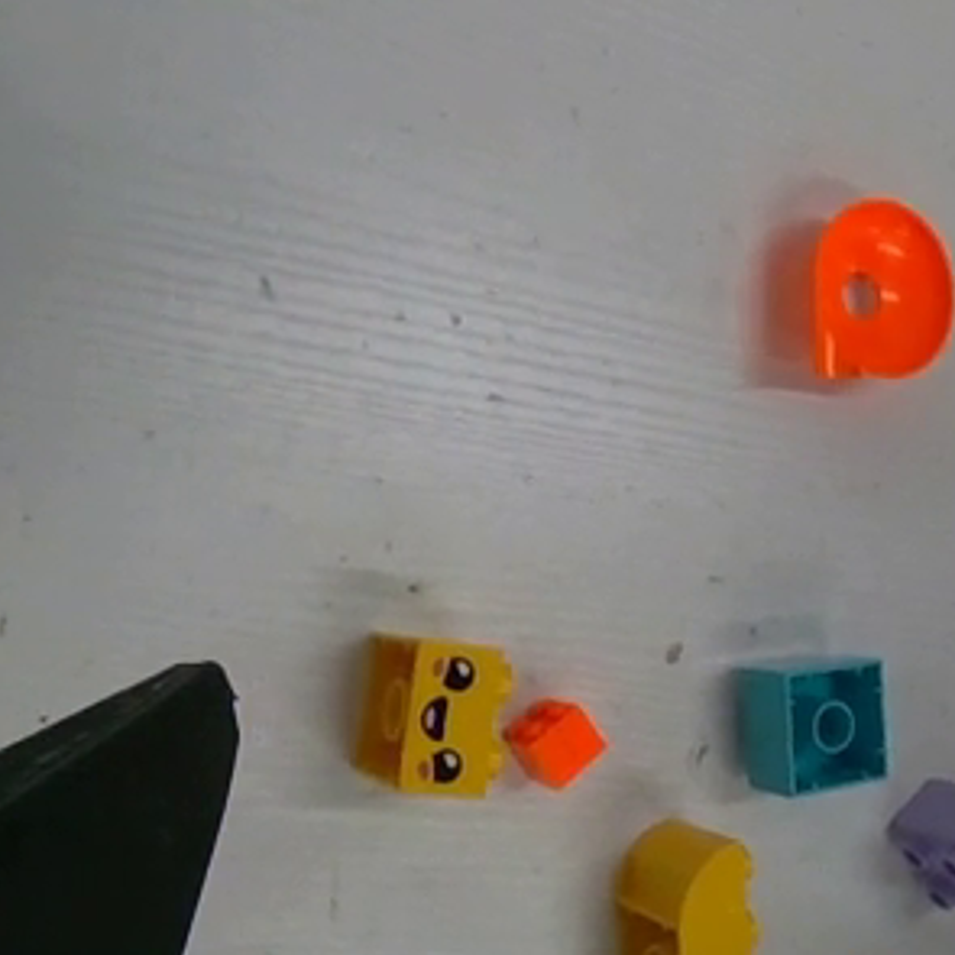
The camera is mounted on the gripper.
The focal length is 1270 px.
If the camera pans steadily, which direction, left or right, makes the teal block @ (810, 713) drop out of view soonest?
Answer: left
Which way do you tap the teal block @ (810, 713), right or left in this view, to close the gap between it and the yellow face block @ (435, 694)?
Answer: left
